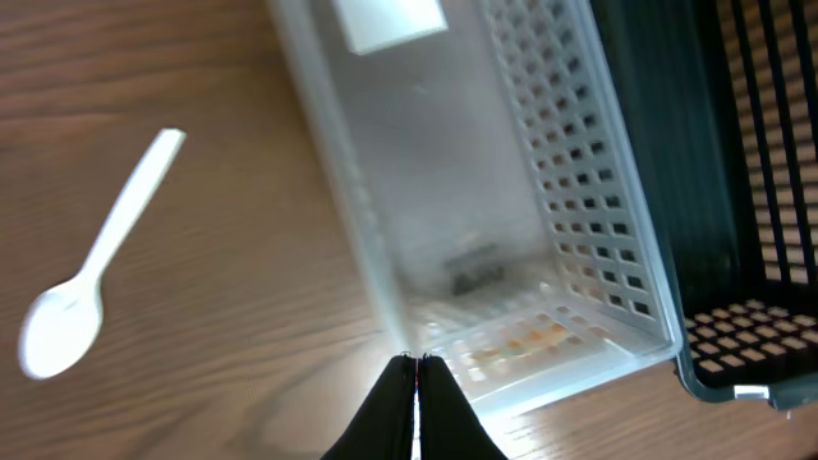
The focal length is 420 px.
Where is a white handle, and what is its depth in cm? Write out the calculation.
Location: (155, 164)
Edge pixels: (86, 277), (175, 129)
Size in pixels = √((175 − 86)² + (277 − 129)²) = 173 px
True size ≈ 10.3 cm
Depth = focal length × true size / size in pixels = 420 × 10.3 / 173 = 25.0 cm
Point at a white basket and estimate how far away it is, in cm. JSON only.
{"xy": [467, 119], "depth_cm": 26.5}
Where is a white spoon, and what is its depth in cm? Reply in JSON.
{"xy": [64, 318], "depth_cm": 24.4}
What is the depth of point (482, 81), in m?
0.264
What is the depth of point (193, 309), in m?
0.254
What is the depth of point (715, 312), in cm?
26.9
